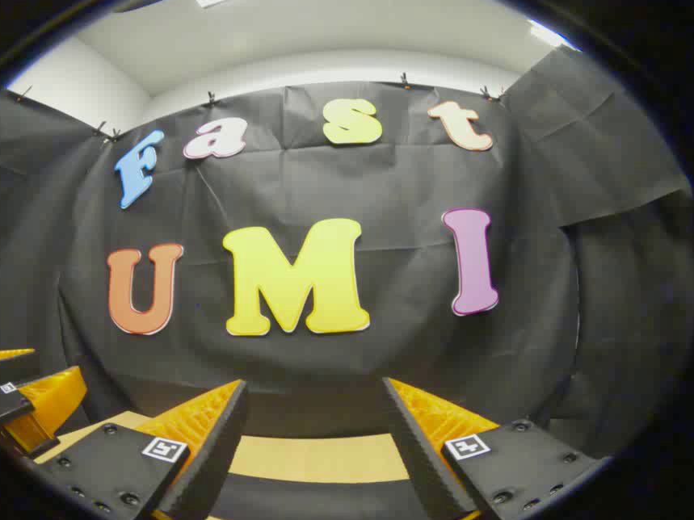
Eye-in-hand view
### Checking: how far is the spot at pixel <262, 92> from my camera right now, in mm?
It's 966 mm away.

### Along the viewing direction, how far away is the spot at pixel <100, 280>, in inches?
Maybe 24.3 in.

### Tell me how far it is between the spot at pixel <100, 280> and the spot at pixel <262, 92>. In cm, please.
I'd say 117.6 cm.

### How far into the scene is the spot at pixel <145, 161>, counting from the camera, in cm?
Its depth is about 80.9 cm.

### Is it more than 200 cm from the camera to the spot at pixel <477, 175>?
no

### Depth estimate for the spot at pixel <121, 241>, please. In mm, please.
Maybe 681 mm.

